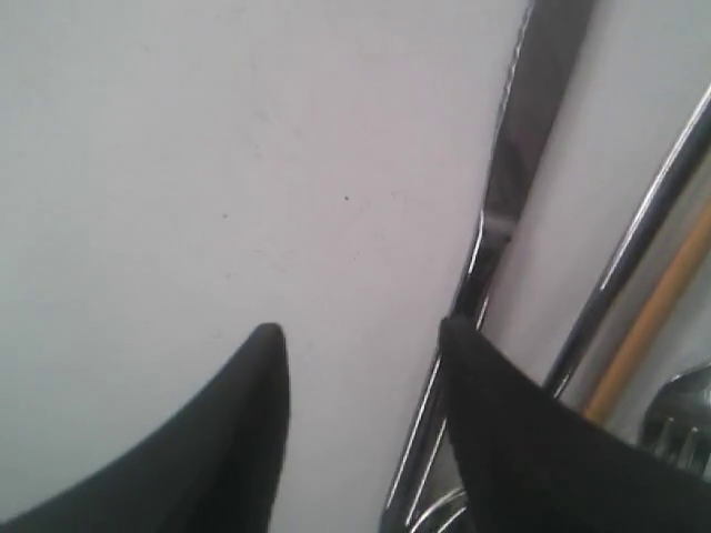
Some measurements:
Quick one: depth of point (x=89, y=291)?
About 18.7 centimeters
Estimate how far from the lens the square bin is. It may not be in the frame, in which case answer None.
None
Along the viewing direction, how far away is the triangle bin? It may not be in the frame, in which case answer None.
None
